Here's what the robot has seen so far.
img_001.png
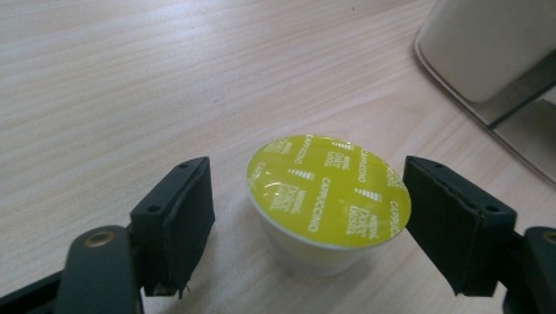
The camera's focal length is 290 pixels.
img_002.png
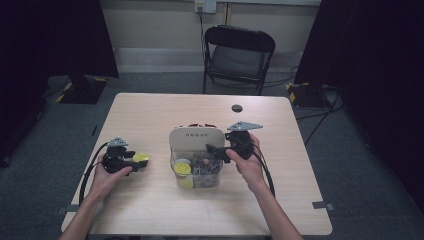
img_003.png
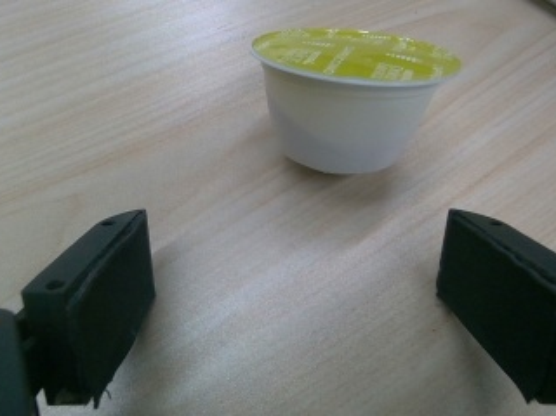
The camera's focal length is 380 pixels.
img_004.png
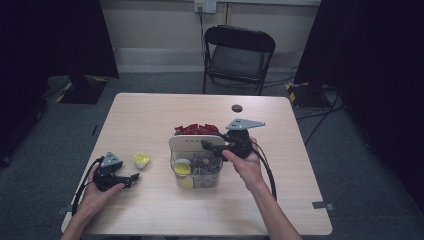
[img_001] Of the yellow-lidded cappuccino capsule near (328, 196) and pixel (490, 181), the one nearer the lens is the yellow-lidded cappuccino capsule near (328, 196).
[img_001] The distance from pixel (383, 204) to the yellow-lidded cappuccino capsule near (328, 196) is 2 centimeters.
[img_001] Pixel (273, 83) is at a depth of 15 centimeters.
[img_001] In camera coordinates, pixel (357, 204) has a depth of 9 centimeters.
